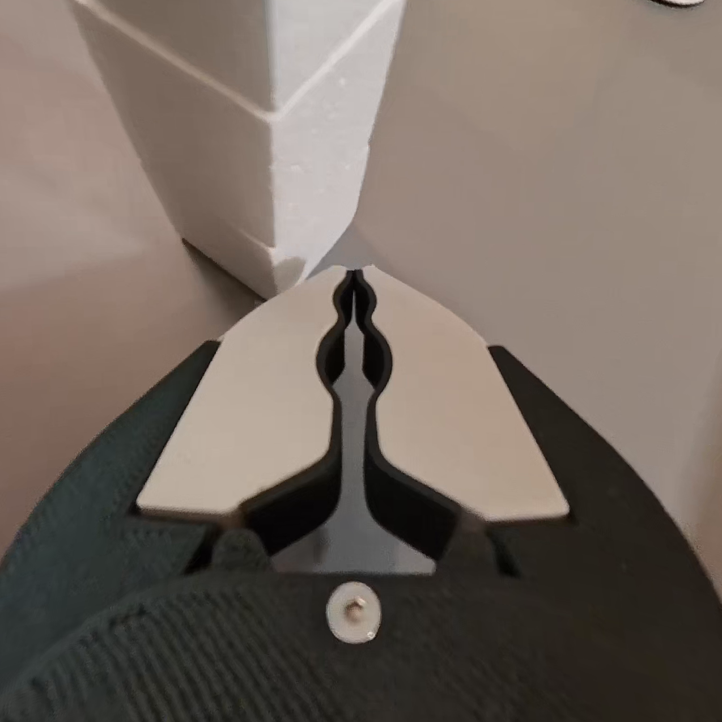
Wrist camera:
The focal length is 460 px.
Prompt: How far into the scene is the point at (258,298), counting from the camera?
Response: around 168 mm

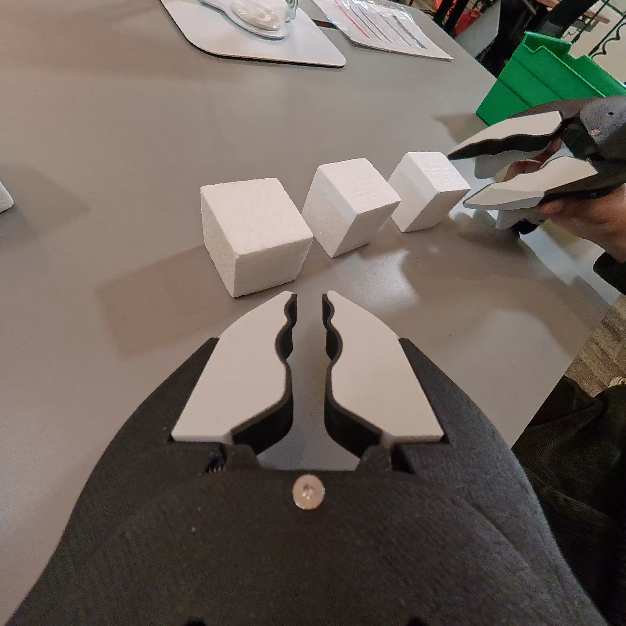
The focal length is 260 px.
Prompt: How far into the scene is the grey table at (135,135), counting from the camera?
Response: around 209 mm

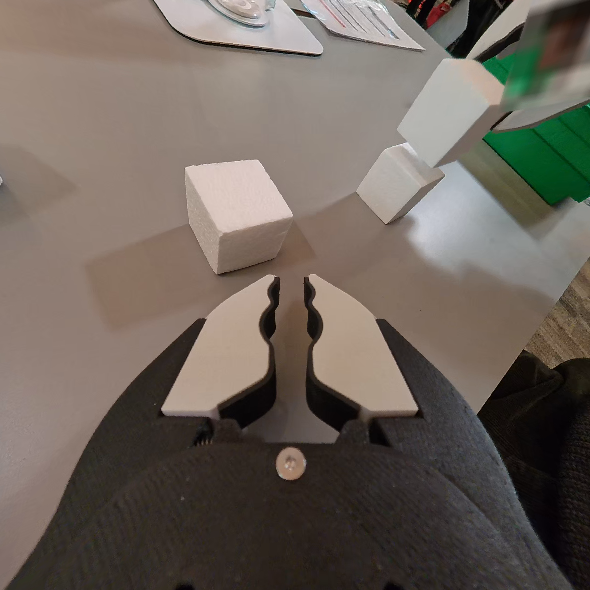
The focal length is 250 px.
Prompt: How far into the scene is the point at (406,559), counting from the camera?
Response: around 39 mm

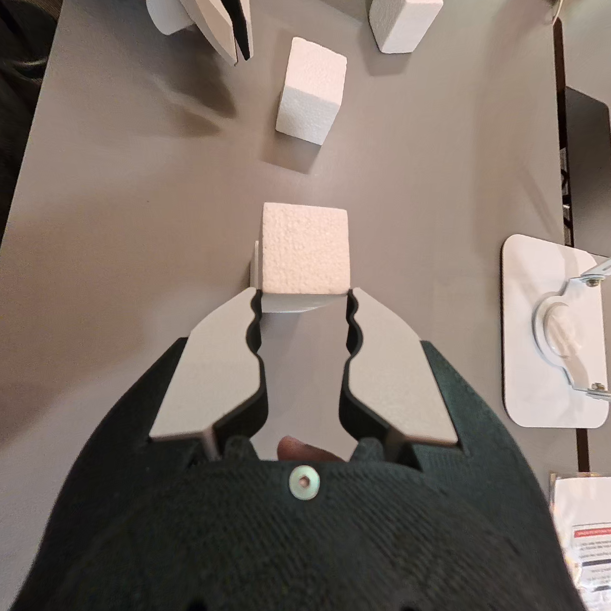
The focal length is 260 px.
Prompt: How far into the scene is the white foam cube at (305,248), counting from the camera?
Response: around 134 mm

